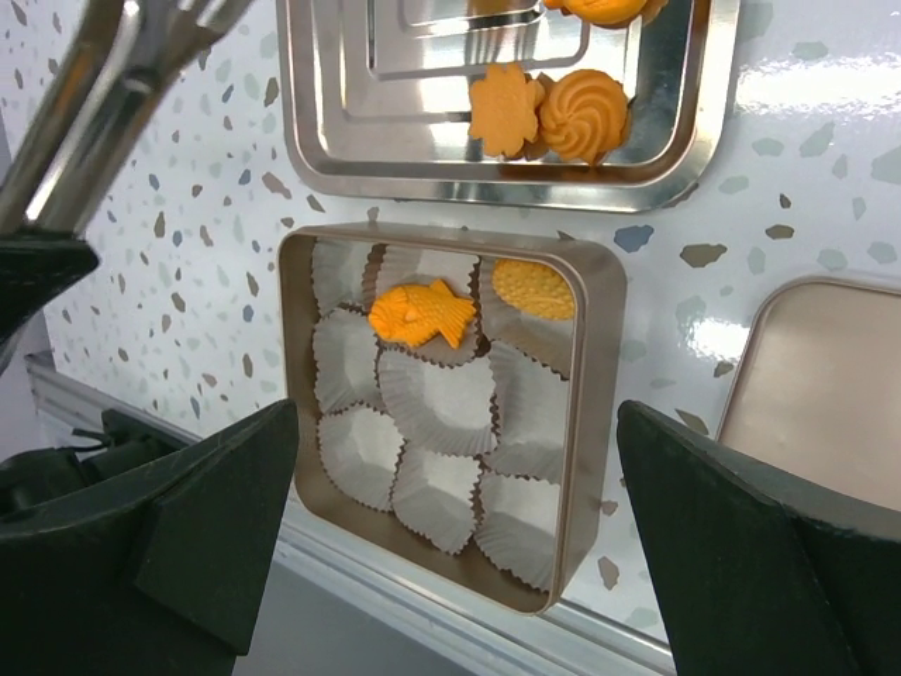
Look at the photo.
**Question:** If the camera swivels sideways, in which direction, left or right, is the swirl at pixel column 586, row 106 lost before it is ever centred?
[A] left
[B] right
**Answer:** A

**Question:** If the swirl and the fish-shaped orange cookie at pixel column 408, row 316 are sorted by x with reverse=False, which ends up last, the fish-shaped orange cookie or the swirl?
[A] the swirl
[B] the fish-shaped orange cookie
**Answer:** A

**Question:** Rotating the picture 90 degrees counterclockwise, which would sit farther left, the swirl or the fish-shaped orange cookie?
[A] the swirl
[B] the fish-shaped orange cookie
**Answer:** A

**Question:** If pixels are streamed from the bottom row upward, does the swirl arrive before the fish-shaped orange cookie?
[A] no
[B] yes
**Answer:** A

